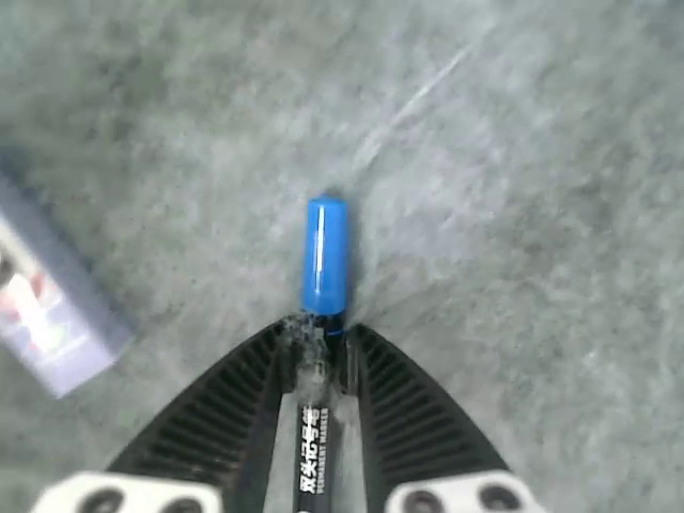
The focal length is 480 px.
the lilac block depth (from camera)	117 millimeters
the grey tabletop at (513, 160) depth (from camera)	132 millimeters
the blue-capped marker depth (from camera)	129 millimeters
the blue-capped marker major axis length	32 millimeters
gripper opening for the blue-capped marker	12 millimeters
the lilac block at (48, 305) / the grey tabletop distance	124 millimeters
